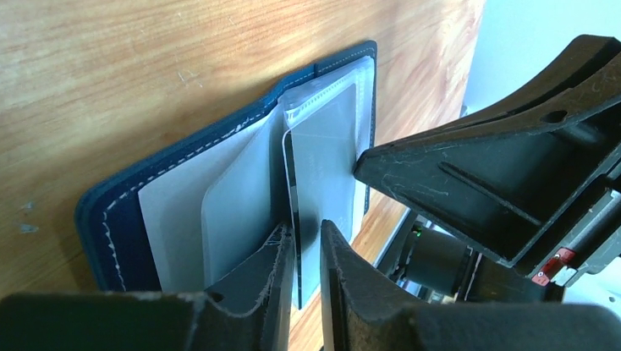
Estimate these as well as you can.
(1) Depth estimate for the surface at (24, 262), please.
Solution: 7.1 centimeters
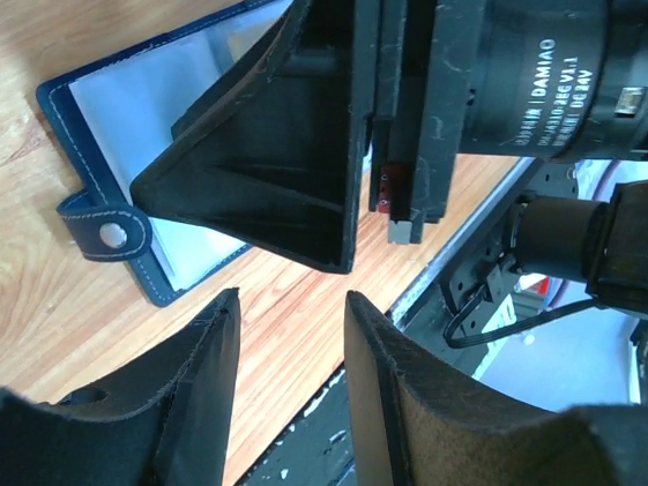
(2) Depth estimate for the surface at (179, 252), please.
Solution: 21.6 centimeters
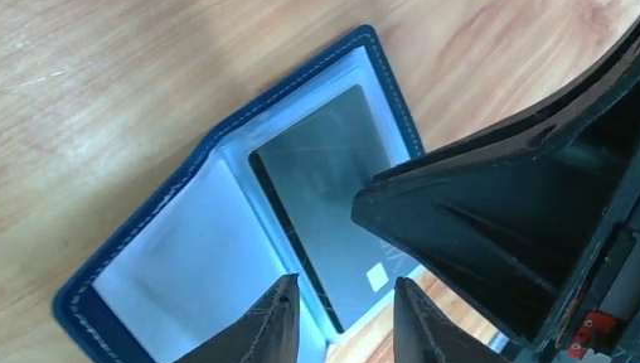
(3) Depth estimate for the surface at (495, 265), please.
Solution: 17.0 centimeters
